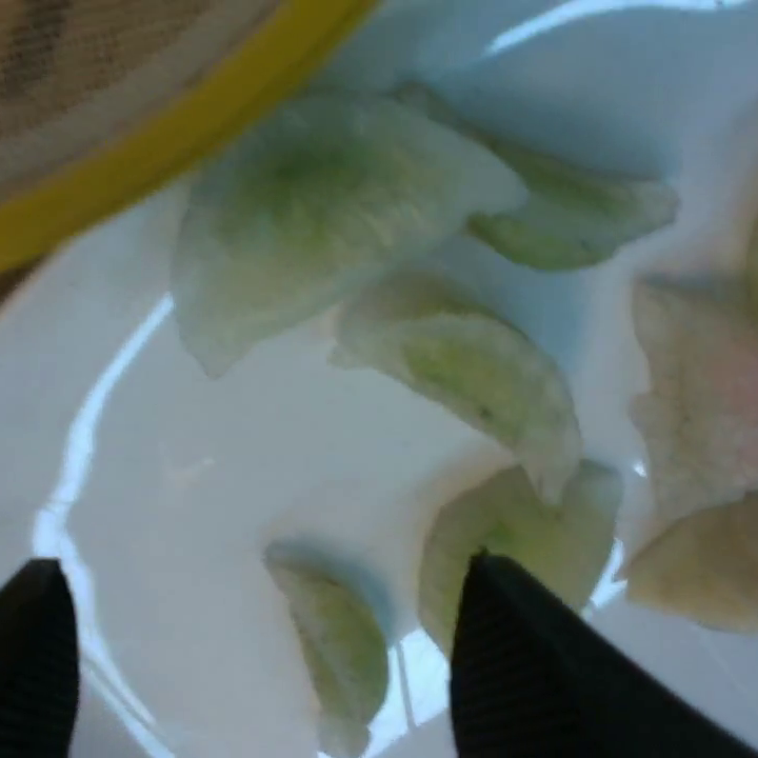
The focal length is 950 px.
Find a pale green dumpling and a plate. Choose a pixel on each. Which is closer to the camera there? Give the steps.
Pale green dumpling: pixel (342, 191), depth ≈ 16.1 cm
Plate: pixel (76, 454), depth ≈ 19.0 cm
Compare the depths: 16.1 < 19.0
Answer: pale green dumpling
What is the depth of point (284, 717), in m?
0.221
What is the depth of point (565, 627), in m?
0.095
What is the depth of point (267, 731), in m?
0.222
